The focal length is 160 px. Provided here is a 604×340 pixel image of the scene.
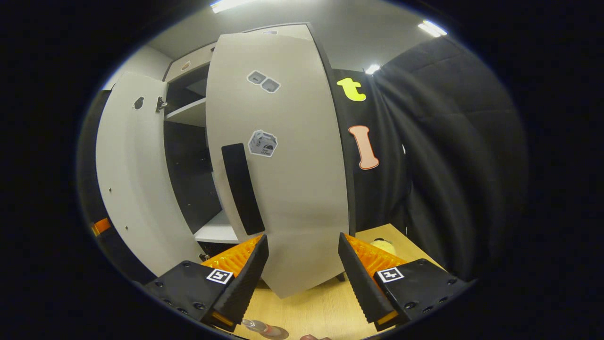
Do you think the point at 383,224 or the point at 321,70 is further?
the point at 383,224

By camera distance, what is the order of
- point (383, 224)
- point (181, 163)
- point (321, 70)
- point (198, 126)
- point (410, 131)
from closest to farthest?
1. point (321, 70)
2. point (181, 163)
3. point (198, 126)
4. point (410, 131)
5. point (383, 224)

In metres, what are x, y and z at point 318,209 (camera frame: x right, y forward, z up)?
(0.032, 0.295, -0.082)

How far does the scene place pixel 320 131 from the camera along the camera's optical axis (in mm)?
273

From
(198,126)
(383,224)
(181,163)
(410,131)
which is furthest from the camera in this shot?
(383,224)

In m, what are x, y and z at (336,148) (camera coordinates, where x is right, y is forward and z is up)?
(0.069, 0.294, 0.059)

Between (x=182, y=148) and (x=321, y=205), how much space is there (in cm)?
52.3

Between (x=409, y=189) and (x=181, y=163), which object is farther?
(x=409, y=189)

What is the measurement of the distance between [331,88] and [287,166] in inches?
8.40

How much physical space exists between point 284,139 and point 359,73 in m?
1.236

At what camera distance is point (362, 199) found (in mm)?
871

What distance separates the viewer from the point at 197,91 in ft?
1.379

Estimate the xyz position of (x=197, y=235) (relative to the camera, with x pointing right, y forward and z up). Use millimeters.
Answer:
(-357, 378, -240)

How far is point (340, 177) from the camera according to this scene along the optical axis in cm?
30.9

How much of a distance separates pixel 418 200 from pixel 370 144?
0.555 meters

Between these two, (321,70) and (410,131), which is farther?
(410,131)

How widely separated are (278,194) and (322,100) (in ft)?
0.729

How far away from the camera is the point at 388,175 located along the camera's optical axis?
0.897 metres

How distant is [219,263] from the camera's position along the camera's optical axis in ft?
0.258

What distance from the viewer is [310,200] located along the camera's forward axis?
0.930ft

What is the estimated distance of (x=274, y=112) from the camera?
9.00 inches

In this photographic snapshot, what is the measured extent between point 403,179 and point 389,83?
31.70 inches

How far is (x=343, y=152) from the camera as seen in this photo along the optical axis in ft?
1.003
